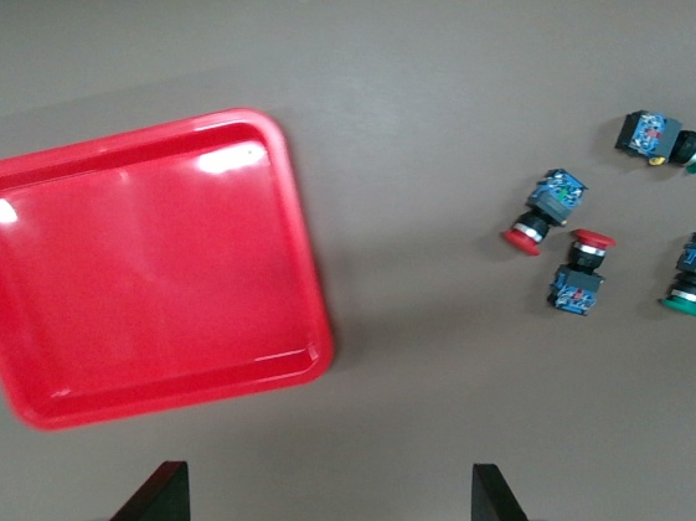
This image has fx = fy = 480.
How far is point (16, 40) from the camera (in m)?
0.428
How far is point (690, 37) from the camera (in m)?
0.431
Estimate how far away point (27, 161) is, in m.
0.424
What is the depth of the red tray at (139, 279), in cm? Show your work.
Real size ≈ 26.1 cm
Opposite edges: (107, 138), (167, 408)
Apparent size = sqrt((167 - 107)^2 + (408 - 138)^2) = 277 px
Distance = focal length * real size / apparent size = 480 * 26.1 / 277 = 45.2 cm
